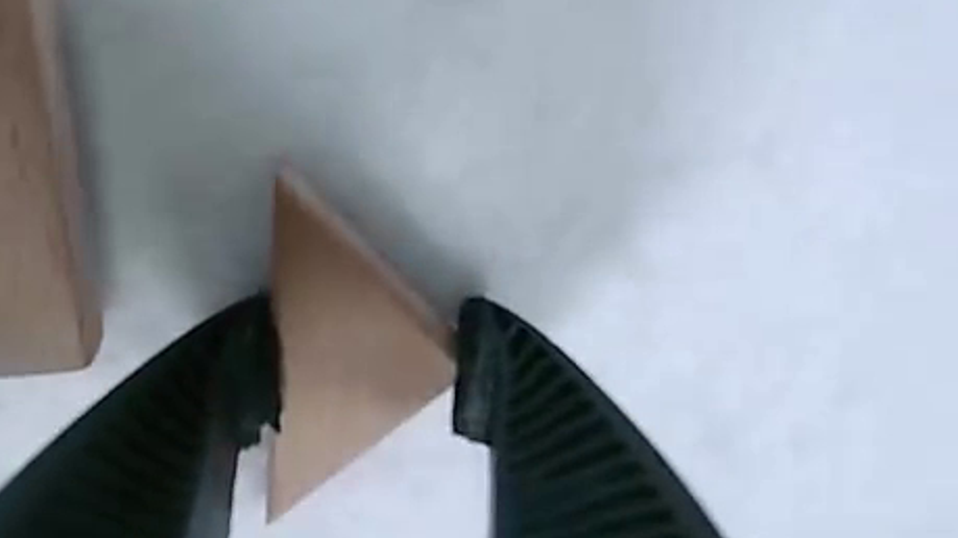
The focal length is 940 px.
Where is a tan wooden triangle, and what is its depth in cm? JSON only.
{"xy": [337, 324], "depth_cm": 12.0}
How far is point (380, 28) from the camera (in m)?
0.110
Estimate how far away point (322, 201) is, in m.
0.118
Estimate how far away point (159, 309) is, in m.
0.123
